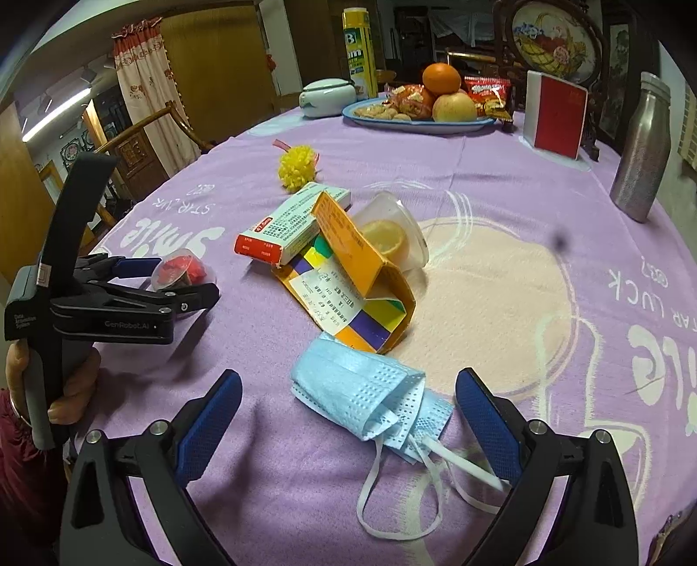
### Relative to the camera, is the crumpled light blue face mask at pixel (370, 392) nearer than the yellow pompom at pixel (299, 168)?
Yes.

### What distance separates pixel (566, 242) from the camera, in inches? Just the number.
7.0

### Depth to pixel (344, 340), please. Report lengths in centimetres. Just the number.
14.8

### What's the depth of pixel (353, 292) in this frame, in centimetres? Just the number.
16.2

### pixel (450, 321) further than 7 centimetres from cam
Yes.

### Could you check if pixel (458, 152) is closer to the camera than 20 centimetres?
No.

